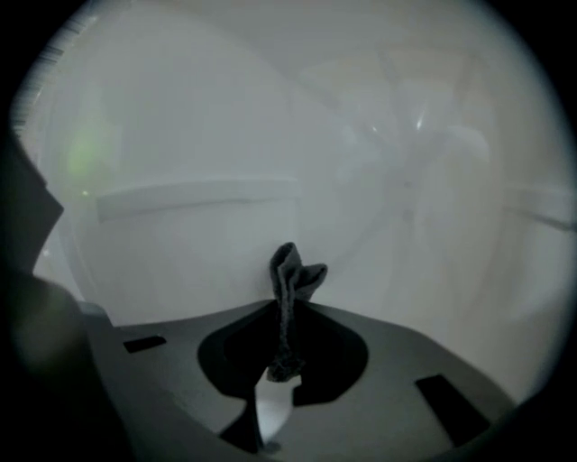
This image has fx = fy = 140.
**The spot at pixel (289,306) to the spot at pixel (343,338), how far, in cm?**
The distance is about 4.8 cm.

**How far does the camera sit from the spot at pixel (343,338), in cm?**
About 5.4 cm from the camera.

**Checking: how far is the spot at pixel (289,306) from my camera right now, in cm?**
Somewhere near 9.4 cm.

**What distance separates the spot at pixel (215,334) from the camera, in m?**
Roughly 0.050 m.

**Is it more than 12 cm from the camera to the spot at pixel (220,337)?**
no

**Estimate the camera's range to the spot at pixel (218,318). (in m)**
The spot at pixel (218,318) sits about 0.063 m away.

